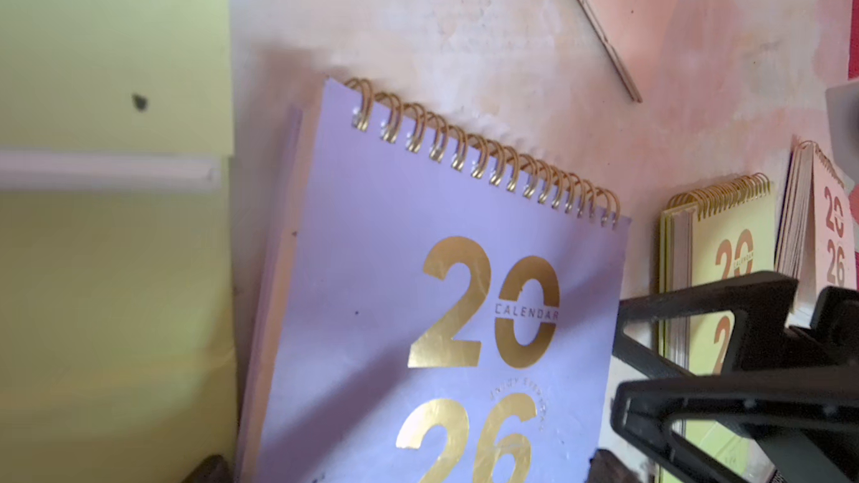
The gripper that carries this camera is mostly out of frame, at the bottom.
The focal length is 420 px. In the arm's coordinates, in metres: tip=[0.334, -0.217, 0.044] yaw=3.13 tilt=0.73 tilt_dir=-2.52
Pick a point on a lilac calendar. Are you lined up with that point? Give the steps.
Lilac calendar: at (428, 355)
Spot straight below the gripper: (368, 441)
Error right in the image ≈ 0.019 m
Error up in the image ≈ 0.017 m
Image right, in the arm's axes = (cos(yaw), sin(yaw)) = (cos(3.13), sin(3.13)) = (-1.000, 0.012)
Image up, in the arm's axes = (-sin(yaw), cos(yaw)) = (-0.012, -1.000)
Move = error right × image right + error up × image up = 0.019 × (-1.000, 0.012) + 0.017 × (-0.012, -1.000) = (-0.019, -0.017) m
Target = tip + move = (0.334, -0.217) + (-0.019, -0.017) = (0.315, -0.234) m
Length of the move = √((-0.019)² + (-0.017)²) = 0.025 m
Lined up (within 0.02 m)? 0.025 ≥ 0.02, so no
